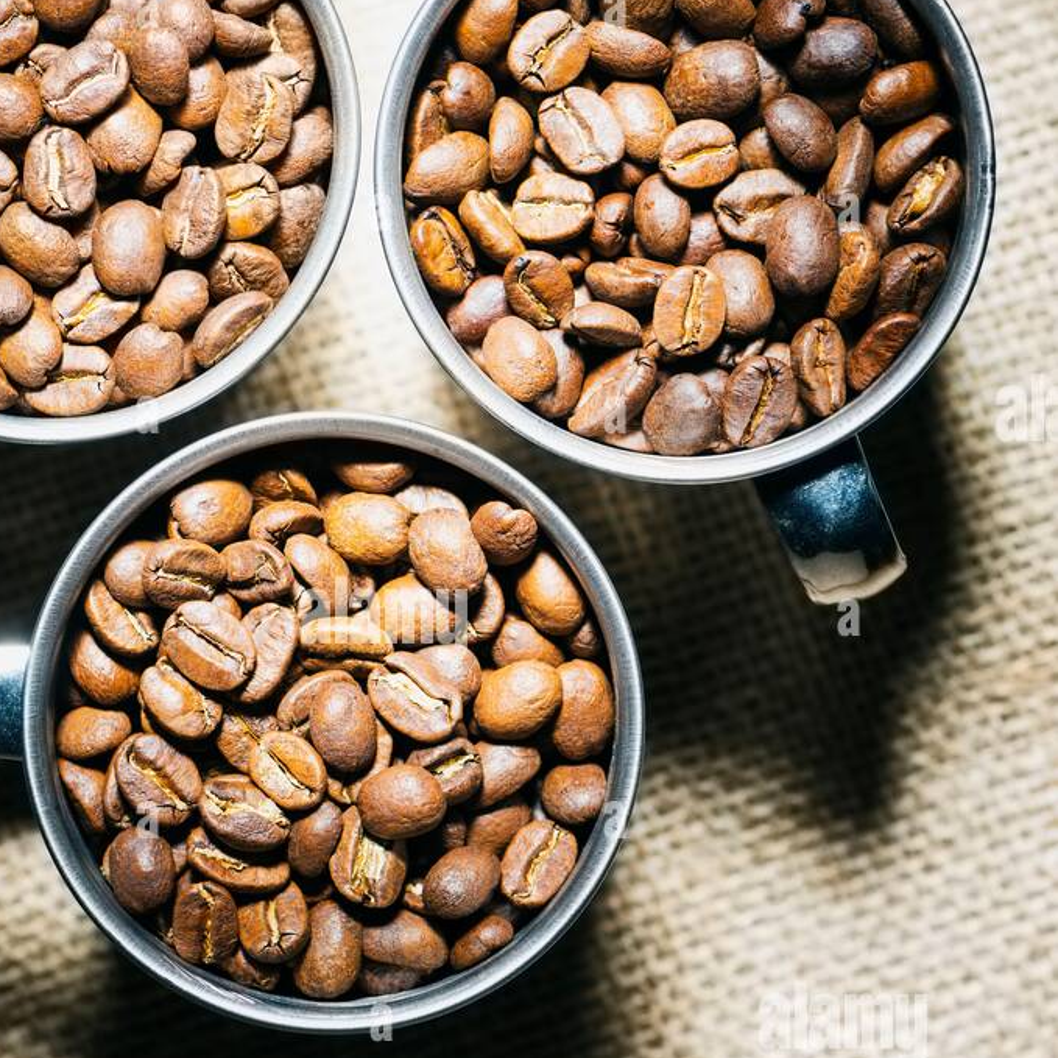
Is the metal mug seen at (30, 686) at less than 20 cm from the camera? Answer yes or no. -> No
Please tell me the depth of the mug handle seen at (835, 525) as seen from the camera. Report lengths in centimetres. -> 29.0
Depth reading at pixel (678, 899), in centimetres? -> 35.5
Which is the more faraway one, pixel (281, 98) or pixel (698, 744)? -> pixel (698, 744)
